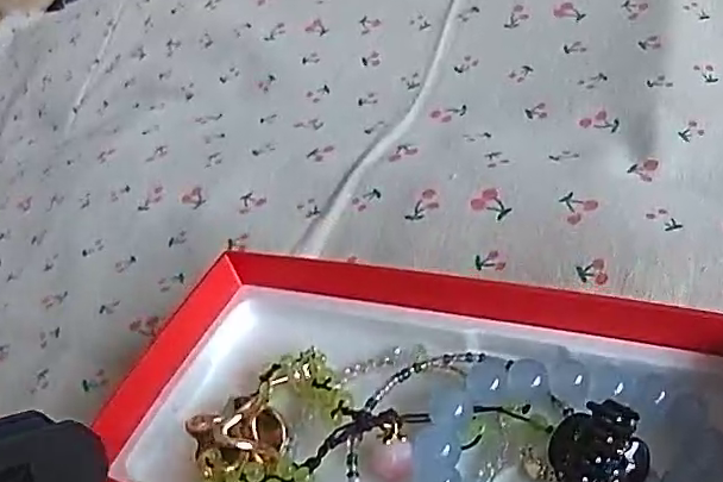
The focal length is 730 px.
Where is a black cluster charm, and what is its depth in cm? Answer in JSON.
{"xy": [597, 454], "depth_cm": 16.8}
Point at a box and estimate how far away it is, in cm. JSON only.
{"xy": [253, 308], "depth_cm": 24.4}
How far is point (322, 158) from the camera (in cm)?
34.9
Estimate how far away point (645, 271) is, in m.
0.26
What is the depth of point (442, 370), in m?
0.20
